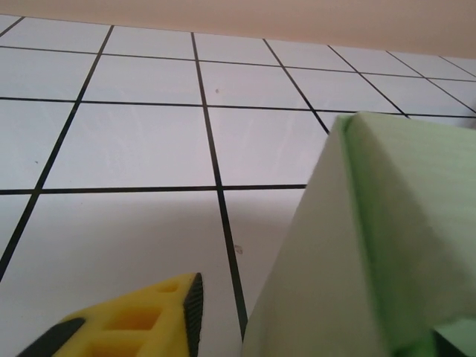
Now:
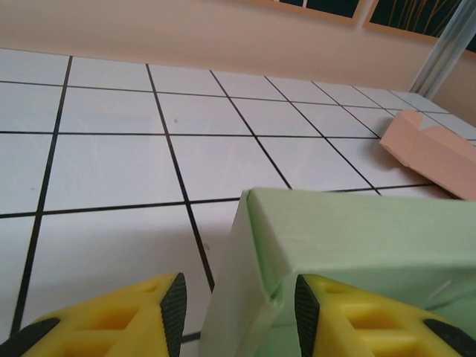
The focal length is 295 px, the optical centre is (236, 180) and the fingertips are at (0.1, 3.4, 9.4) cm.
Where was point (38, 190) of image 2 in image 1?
[42, 165]
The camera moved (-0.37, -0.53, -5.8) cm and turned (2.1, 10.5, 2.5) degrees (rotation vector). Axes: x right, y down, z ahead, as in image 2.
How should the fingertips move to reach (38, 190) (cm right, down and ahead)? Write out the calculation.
Same point in image 1: (42, 165)
Lens distortion: small
Corrected for the turn = (42, 165) rotated by (-2.1, -10.5, -2.5) degrees = (-47, 185)
Parallax in x = -47 - 38 = -85 px
Pixels from centre = -47 - 236 = -283 px
Depth = (focal length · move right - pixels from centre · move ahead) / parallax = (295 · (-0.37) - (-283) · (-5.8)) / (-85) = (-109.15 - 1641.4) / (-85) = -1750.55 / (-85) = 20.6 cm
Right of the camera ≈ -14.0 cm
Down from the camera ≈ 0.7 cm
Offset = (right, down, depth) - fingertips = (-14.0, 0.7, 20.6) - (0.1, 3.4, 9.4) = (-14.1, -2.7, 11.2) cm
Is that point where the fingertips would close? no
